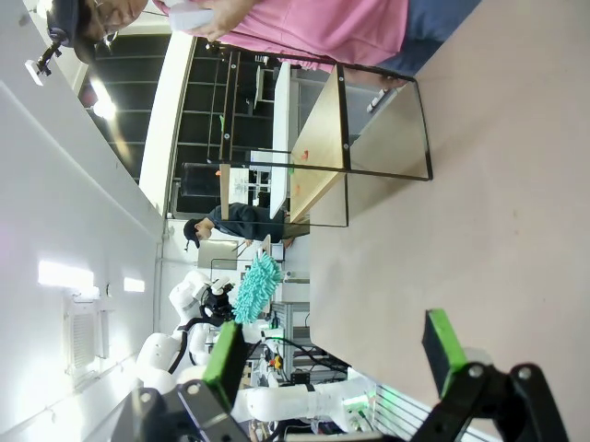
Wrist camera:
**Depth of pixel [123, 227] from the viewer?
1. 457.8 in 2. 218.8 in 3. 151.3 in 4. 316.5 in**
3

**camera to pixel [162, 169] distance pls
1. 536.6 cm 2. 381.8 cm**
1

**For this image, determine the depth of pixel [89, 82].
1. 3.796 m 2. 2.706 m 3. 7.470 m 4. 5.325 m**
4

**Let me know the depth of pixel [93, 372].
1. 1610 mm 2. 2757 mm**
2

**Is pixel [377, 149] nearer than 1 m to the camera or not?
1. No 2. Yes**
2

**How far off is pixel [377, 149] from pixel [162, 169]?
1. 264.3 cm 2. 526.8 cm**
2

